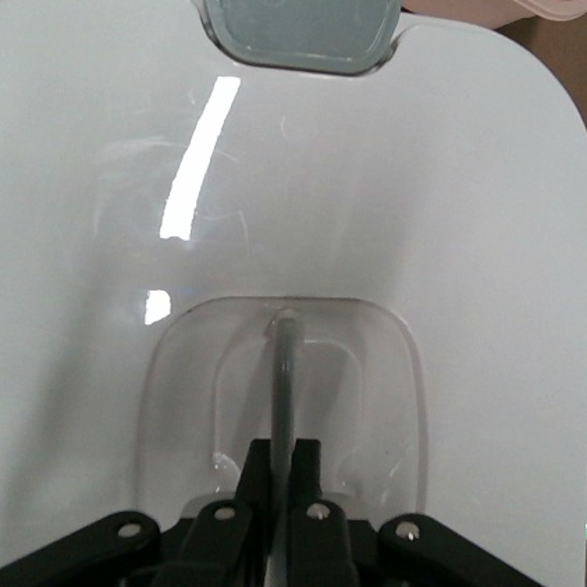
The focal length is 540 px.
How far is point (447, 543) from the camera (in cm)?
10.5
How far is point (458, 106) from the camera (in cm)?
17.9
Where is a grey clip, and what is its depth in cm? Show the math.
Pixel: (267, 18)
Endpoints: (207, 9), (391, 38)
Apparent size = √((391 − 207)² + (38 − 9)²) = 186 px
Real size ≈ 5.6 cm
Depth = focal length × real size ÷ apparent size = 540 × 5.6 ÷ 186 = 16.3 cm
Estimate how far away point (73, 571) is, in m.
0.096
